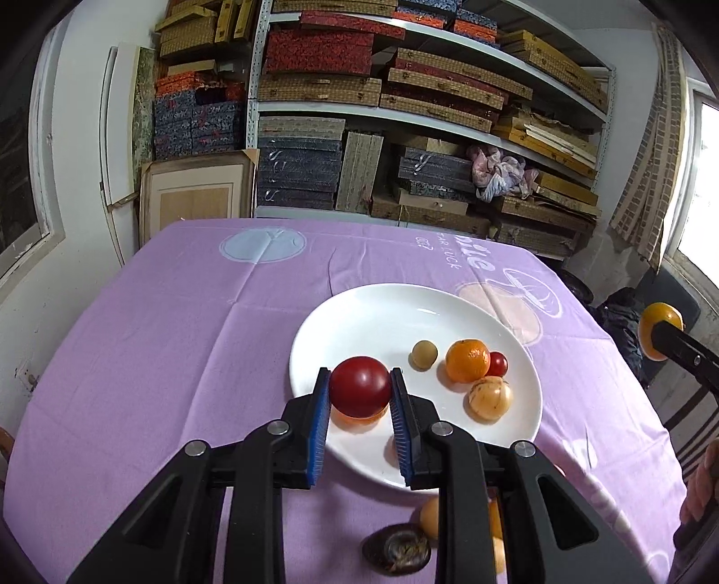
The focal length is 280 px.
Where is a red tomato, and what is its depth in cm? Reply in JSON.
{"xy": [360, 388], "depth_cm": 10.6}
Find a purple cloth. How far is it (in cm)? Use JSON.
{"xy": [178, 353], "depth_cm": 26.0}
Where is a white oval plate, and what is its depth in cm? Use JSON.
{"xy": [378, 321], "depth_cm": 33.0}
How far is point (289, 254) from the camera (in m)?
0.462
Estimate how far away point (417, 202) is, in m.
1.228
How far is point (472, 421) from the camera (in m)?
0.235
